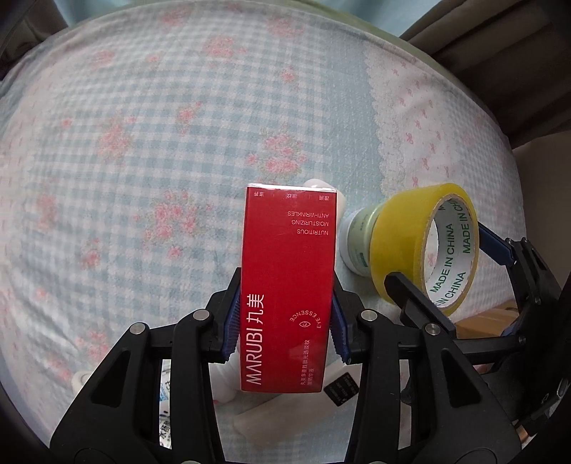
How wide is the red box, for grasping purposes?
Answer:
Approximately 38 millimetres
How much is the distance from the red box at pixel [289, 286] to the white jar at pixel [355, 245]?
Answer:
Approximately 90 millimetres
